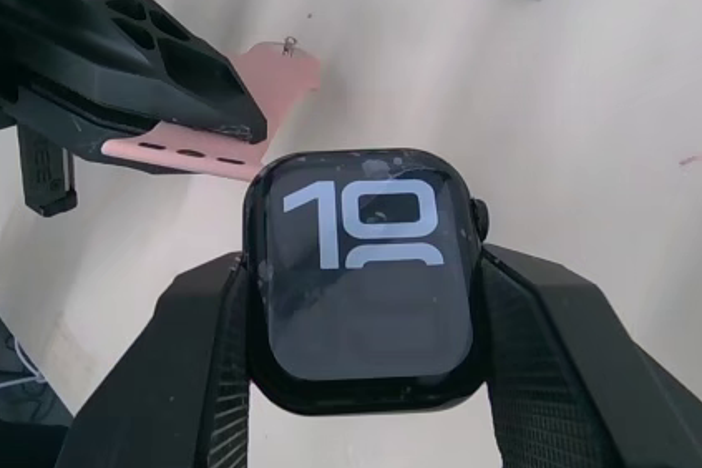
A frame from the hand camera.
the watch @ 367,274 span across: 3 cm
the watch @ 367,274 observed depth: 9 cm
